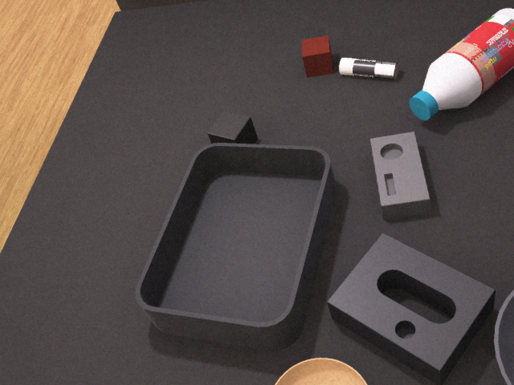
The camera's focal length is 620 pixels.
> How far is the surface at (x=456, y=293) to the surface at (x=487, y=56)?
28.4 cm
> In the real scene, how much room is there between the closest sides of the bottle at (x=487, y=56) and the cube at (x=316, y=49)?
12.8 cm
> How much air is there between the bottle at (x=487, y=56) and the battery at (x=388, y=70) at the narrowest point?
4.9 cm
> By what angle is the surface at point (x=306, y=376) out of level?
40 degrees
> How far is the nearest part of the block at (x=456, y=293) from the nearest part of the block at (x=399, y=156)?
3.9 cm
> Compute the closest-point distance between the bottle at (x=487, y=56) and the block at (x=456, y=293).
16.2 cm
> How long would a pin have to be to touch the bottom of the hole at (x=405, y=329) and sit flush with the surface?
1.3 cm
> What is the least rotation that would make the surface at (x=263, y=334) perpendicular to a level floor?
0 degrees
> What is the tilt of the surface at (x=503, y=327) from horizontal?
67 degrees
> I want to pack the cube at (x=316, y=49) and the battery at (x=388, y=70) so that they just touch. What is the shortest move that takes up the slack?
1.0 cm
